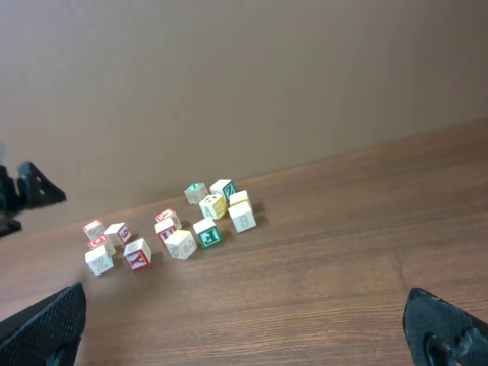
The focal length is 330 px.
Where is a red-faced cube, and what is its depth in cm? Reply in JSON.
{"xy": [136, 250], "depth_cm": 47.7}
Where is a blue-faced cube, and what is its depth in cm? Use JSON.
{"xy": [197, 192], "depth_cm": 60.7}
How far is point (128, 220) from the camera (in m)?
0.661
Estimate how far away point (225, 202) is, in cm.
54.8
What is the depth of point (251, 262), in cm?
41.6
